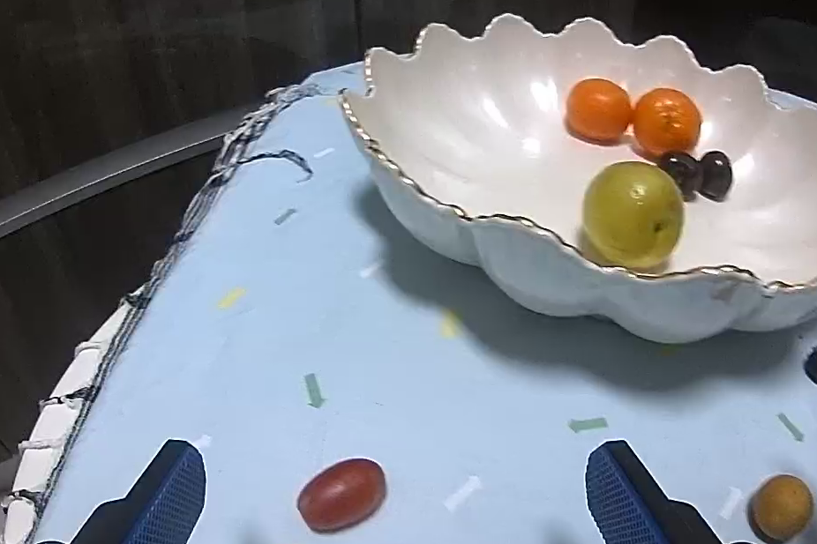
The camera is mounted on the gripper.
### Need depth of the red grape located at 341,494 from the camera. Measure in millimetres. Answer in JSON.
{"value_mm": 158}

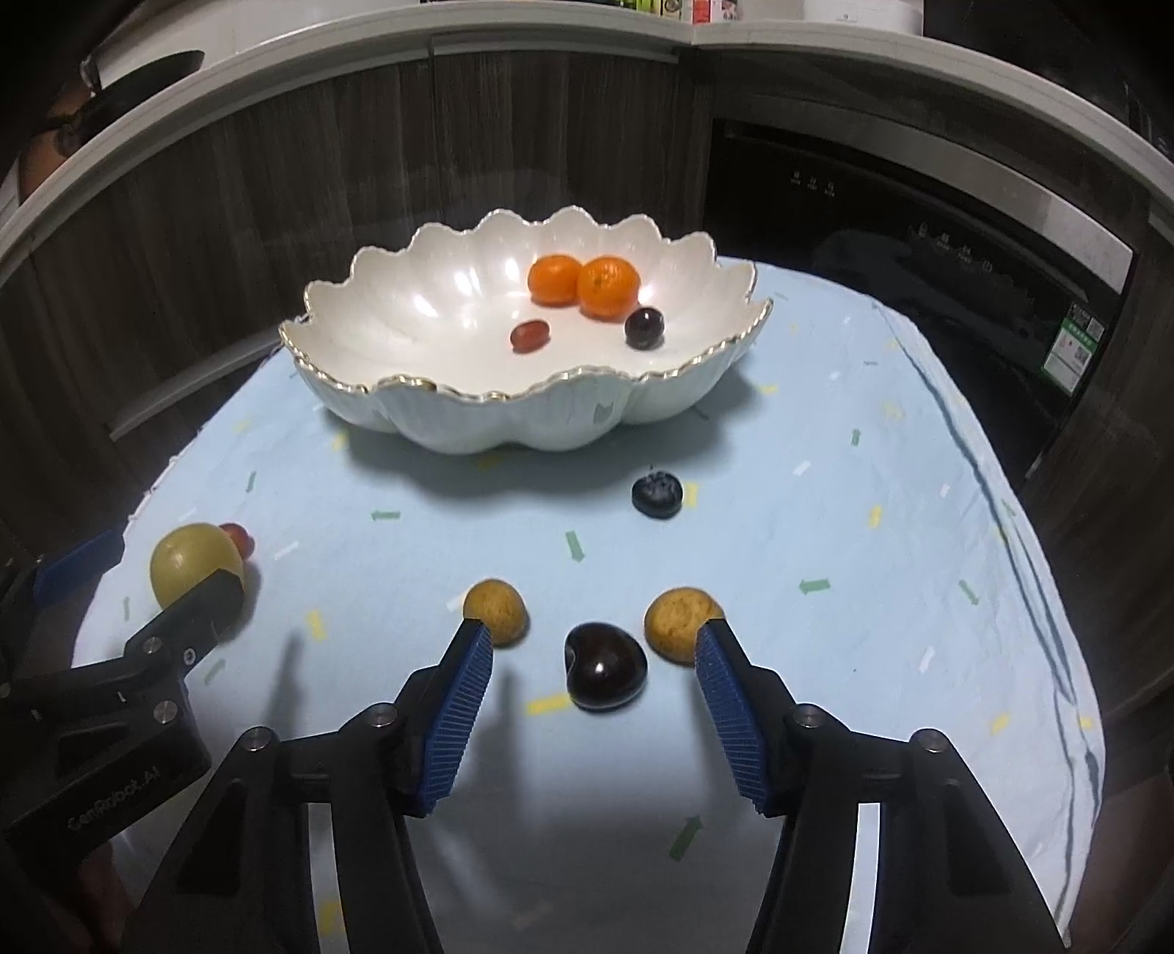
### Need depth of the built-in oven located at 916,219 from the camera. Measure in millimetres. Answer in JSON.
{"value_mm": 318}

